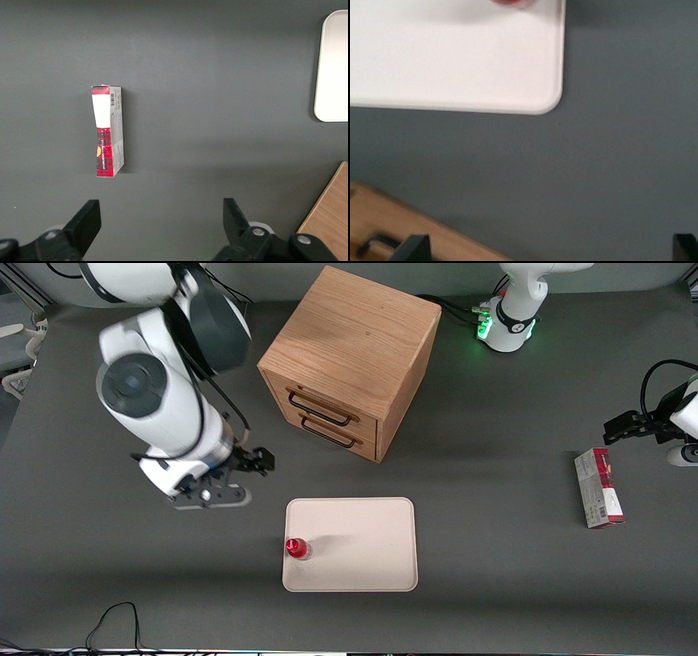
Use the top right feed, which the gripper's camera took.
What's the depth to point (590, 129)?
54.5 centimetres

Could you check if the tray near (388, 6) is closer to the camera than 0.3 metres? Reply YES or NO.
NO

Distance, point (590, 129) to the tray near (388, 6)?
30.2 centimetres

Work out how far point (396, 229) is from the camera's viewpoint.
54.7 centimetres

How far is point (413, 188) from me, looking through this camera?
59.2 centimetres

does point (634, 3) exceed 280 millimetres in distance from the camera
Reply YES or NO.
YES

